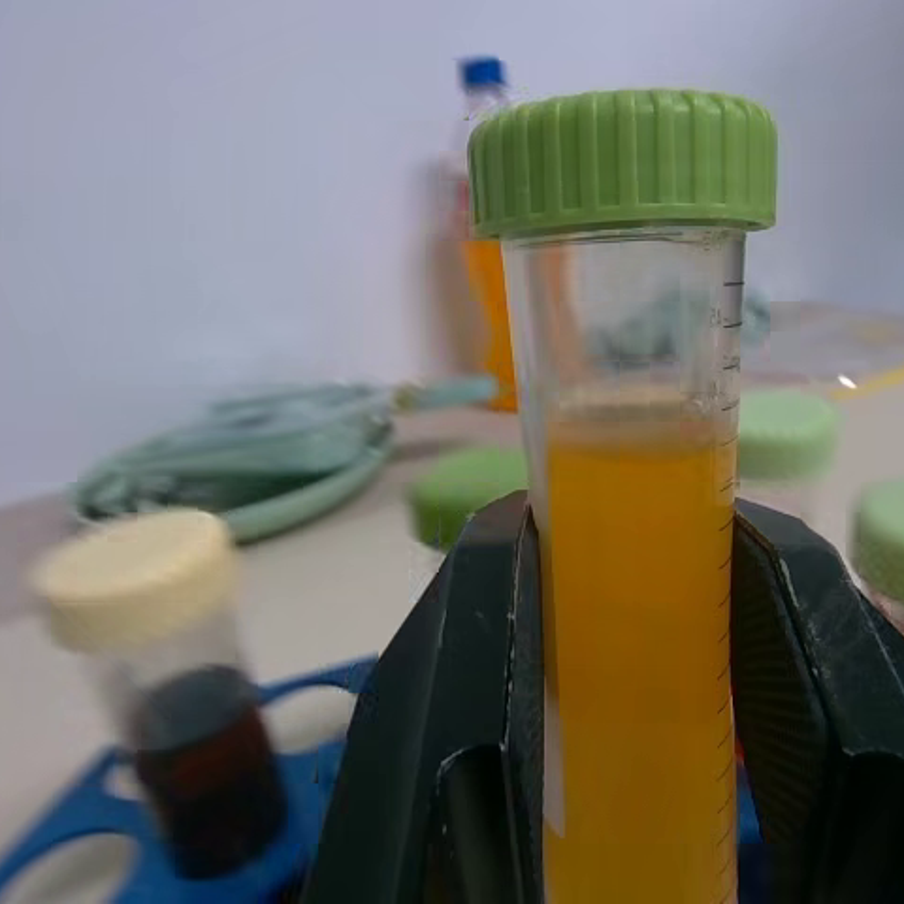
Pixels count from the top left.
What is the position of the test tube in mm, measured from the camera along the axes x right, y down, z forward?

5, -23, 68

